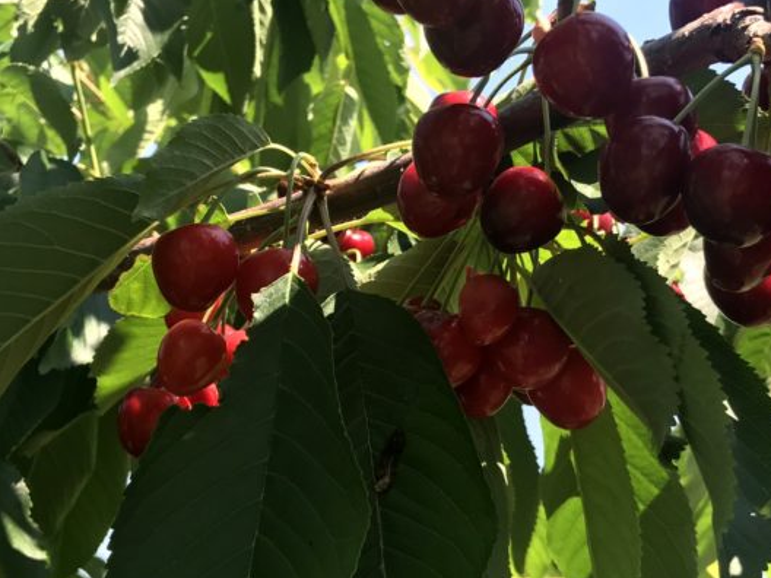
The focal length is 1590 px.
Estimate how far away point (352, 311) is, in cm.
35.0
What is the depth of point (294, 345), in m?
0.330
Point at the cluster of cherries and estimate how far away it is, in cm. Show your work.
Location: (511, 355)
Edge pixels: (411, 301), (600, 412)
Span in the image = √((600 − 411)² + (412 − 301)²) = 219 px
True span ≈ 5.0 cm
Depth = focal length × true span ÷ span in the image = 1590 × 5.0 ÷ 219 = 36.3 cm
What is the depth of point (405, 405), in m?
0.337
